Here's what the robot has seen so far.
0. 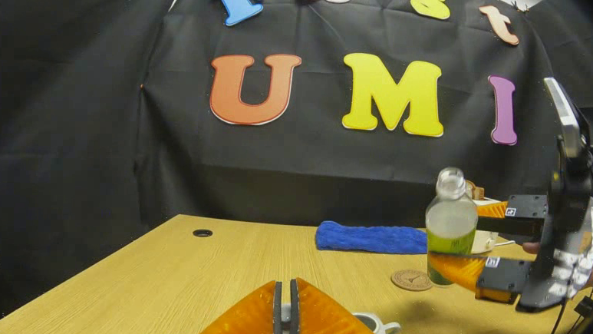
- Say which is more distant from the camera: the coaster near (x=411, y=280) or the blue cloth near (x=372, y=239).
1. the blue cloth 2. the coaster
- 1. the blue cloth
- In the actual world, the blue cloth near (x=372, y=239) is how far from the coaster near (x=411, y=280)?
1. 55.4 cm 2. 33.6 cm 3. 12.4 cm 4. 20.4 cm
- 4. 20.4 cm
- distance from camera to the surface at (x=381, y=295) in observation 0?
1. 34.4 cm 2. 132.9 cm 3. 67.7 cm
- 1. 34.4 cm
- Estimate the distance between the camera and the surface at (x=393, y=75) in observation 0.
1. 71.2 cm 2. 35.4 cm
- 1. 71.2 cm
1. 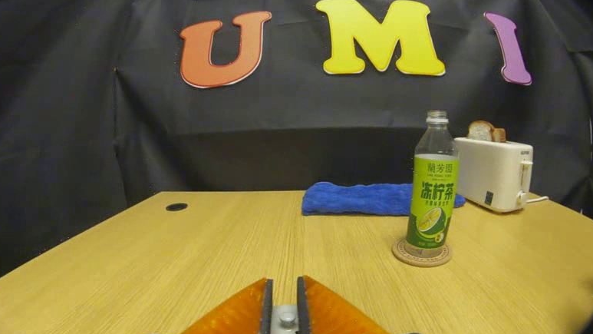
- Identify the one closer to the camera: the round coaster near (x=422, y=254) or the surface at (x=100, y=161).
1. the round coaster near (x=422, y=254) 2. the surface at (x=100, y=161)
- 1. the round coaster near (x=422, y=254)
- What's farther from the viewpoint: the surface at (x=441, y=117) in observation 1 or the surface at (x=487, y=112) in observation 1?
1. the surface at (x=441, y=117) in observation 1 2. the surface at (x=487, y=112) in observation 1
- 2. the surface at (x=487, y=112) in observation 1
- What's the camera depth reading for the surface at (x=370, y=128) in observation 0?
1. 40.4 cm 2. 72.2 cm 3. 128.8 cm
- 2. 72.2 cm
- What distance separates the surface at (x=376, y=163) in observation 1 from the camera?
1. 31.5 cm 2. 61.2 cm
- 2. 61.2 cm
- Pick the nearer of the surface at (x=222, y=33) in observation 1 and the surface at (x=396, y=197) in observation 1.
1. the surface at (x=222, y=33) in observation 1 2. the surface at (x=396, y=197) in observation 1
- 2. the surface at (x=396, y=197) in observation 1
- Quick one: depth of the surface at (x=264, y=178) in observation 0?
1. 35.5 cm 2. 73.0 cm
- 2. 73.0 cm
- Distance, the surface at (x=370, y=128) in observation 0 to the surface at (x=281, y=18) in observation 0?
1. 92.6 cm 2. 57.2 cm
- 2. 57.2 cm
